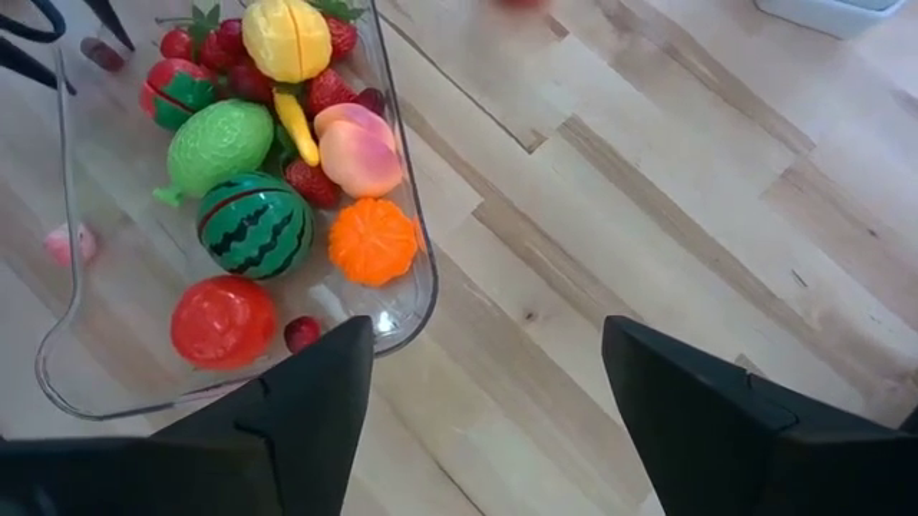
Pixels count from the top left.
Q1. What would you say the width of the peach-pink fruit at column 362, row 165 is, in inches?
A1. 1.4 in

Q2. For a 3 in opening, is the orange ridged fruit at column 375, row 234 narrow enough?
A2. yes

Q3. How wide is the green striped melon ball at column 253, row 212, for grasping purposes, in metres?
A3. 0.055 m

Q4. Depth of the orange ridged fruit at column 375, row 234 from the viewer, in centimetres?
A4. 26.7 cm

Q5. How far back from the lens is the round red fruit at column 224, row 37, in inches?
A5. 11.6 in

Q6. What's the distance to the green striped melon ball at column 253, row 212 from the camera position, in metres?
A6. 0.243 m

